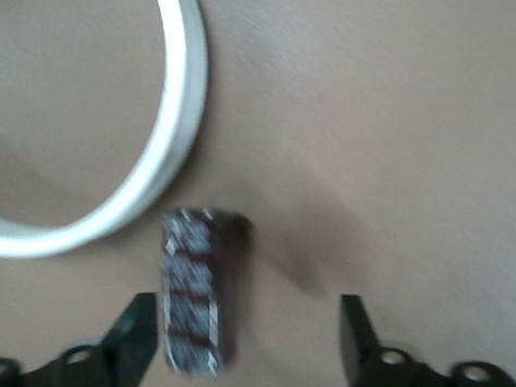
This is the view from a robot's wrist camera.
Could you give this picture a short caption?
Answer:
Dark printed piece near a white ring
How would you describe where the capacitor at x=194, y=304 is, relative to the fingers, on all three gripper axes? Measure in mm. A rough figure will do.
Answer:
Roughly 20 millimeters left, 9 millimeters up and 0 millimeters forward.
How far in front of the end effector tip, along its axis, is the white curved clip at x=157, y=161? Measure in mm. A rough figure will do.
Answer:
Close to 12 millimeters.
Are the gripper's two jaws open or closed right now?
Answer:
They are open, with a clear gap between them.
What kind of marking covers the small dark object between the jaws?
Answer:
Blurry pale printed lettering
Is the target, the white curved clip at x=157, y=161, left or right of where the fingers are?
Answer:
The white curved clip at x=157, y=161? left.
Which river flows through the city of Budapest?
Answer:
The Danube flows through Budapest.
